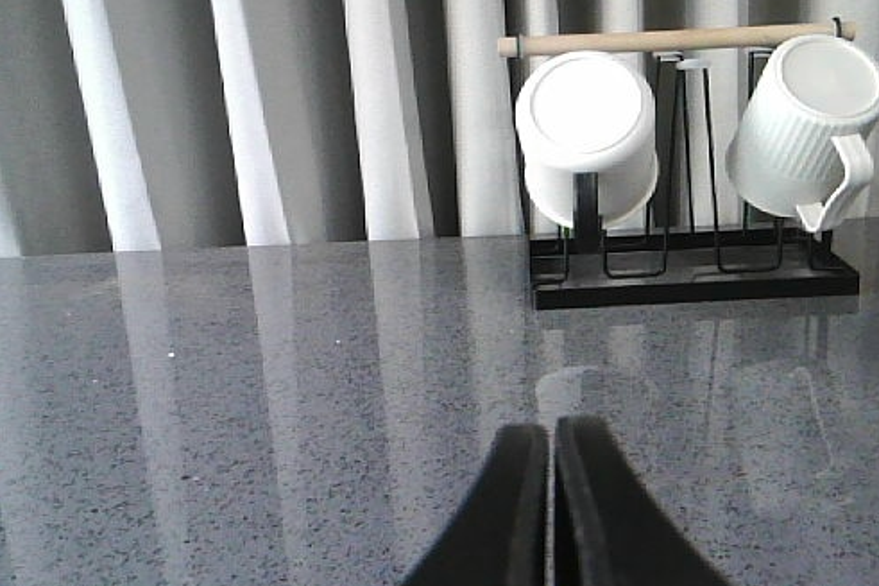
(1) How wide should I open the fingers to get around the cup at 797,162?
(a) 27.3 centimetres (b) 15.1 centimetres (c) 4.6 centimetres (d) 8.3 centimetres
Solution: (d)
